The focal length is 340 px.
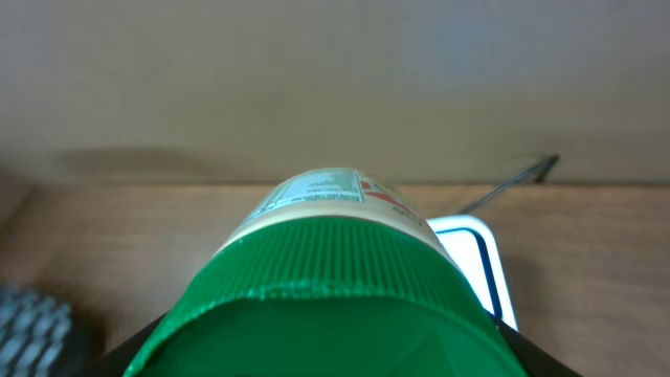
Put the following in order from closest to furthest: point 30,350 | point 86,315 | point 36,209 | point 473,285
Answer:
point 473,285 < point 30,350 < point 86,315 < point 36,209

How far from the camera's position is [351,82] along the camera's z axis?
291mm

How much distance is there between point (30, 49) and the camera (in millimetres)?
332

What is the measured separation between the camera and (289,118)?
350 mm

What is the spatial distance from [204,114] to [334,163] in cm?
15.6

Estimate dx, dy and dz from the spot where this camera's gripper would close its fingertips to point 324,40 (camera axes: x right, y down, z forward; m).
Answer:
(-0.006, -0.147, 0.165)

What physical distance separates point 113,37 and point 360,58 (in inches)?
8.67

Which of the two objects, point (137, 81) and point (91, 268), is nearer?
point (137, 81)

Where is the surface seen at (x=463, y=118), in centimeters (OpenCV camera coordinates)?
(11.8, -6.1, 30.3)

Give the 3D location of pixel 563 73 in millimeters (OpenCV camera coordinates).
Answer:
(168, -82, 244)

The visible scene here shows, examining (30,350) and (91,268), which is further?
(91,268)

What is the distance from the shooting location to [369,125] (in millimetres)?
335

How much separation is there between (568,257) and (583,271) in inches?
0.66

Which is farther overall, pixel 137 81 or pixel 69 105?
pixel 69 105

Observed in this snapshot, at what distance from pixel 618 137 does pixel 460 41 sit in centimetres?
17.1

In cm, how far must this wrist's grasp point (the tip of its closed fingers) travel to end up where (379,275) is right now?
4.2

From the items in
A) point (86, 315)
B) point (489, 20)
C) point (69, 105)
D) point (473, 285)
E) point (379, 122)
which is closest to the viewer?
point (489, 20)

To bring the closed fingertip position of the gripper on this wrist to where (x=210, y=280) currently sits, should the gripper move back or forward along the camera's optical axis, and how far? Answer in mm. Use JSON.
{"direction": "back", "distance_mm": 29}

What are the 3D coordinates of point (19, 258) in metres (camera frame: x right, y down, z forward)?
(-0.530, 0.120, 0.571)

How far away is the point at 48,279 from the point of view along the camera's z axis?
0.521 metres

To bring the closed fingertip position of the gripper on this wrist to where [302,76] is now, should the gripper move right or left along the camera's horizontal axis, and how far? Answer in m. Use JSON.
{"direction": "left", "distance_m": 0.026}

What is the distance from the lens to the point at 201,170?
0.490 meters

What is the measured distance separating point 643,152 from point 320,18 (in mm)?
299

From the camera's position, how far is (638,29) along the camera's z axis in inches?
8.20

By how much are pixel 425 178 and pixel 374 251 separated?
347 mm

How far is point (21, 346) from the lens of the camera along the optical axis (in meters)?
0.353

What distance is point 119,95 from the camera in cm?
37.3
